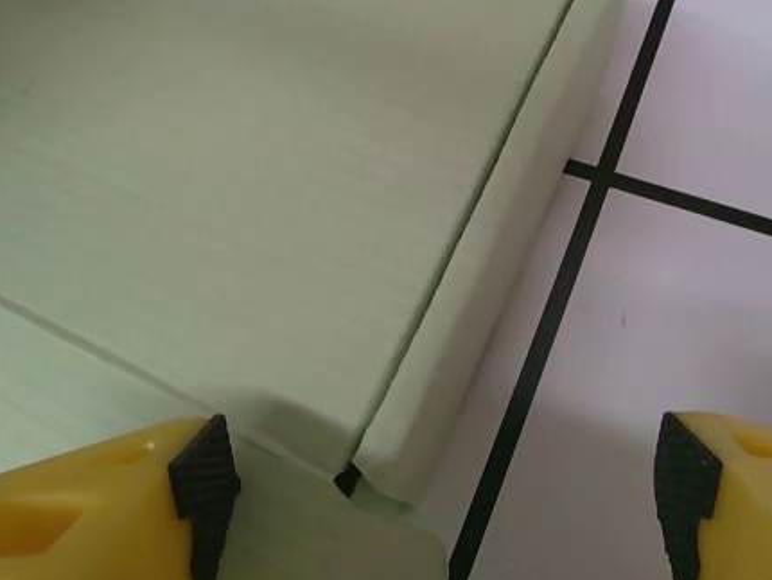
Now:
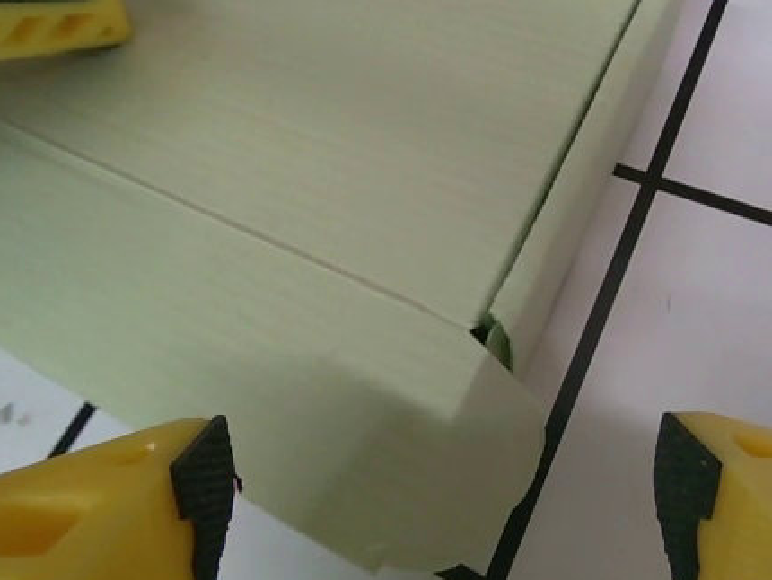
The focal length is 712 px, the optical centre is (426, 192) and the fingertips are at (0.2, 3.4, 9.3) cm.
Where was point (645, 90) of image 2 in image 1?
[587, 95]
